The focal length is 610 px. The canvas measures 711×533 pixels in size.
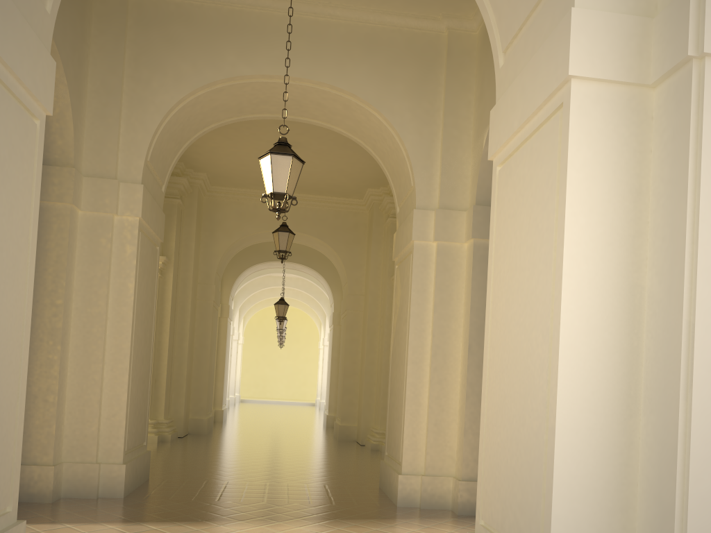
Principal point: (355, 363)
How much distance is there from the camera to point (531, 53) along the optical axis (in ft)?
14.5

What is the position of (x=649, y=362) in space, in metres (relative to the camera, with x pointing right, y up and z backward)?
(1.79, 0.01, -3.71)

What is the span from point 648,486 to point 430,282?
5.00m

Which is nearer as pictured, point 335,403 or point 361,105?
point 361,105

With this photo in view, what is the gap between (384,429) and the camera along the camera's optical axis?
48.9 ft

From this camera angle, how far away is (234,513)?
7161mm

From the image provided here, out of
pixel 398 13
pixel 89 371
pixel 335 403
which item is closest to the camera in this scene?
pixel 89 371

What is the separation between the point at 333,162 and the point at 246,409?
1789 centimetres

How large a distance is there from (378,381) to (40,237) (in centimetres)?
950

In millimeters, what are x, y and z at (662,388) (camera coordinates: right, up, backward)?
(1800, -146, -3562)

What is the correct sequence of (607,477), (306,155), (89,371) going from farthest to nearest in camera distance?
(306,155) → (89,371) → (607,477)

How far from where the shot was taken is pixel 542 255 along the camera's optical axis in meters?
4.03

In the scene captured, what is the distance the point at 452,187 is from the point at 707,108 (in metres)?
4.91

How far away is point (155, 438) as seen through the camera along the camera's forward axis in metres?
13.7

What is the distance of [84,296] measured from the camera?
7.60 metres

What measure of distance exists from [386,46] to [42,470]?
23.0 ft

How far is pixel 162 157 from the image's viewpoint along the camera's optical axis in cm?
853

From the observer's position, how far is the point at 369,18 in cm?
818

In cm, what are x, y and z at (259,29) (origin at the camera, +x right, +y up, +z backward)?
(-127, 442, -804)

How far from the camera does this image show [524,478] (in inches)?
162

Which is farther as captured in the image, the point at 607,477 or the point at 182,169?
the point at 182,169

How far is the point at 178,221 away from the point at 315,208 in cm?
379

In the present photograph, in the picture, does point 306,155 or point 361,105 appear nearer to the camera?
point 361,105
